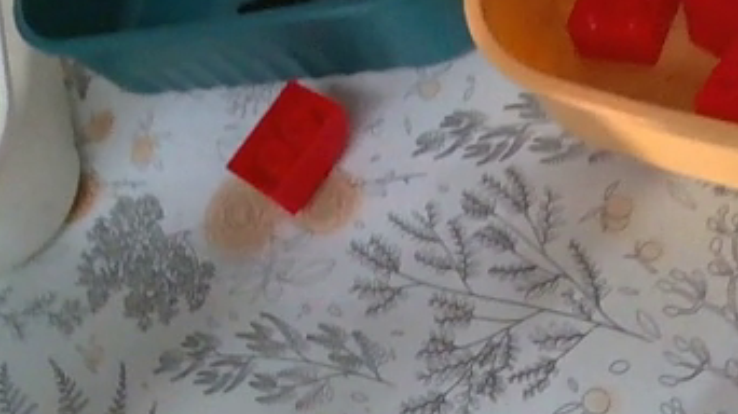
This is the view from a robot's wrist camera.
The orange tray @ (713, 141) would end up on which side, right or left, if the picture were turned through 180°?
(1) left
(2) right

1

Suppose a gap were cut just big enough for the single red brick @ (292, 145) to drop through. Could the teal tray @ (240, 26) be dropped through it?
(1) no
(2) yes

1

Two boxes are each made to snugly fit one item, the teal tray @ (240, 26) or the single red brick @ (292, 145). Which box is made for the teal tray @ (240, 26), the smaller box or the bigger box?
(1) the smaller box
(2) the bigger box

2

